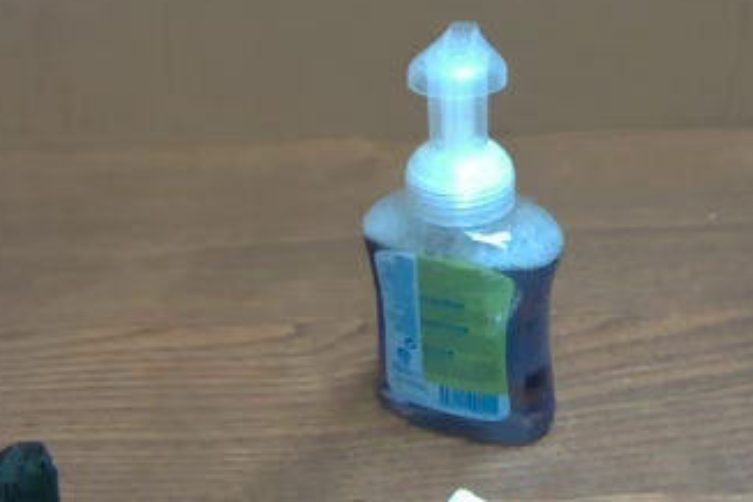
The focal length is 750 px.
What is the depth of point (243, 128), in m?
0.619
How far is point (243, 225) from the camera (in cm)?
50.3
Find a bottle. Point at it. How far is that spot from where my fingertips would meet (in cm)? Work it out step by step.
Where the fingertips would meet: pixel (423, 483), depth: about 9.5 cm
Bottle: pixel (465, 241), depth: about 28.4 cm
Ahead = object depth - fingertip depth = 28.4 - 9.5 = 18.9 cm
Right of the fingertips: about 1.4 cm
Down from the fingertips: about -2.5 cm
Distance = sqrt(ahead^2 + right^2 + down^2) = sqrt(18.9^2 + 1.4^2 + (-2.5)^2) = 19.1 cm
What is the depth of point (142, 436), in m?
0.339
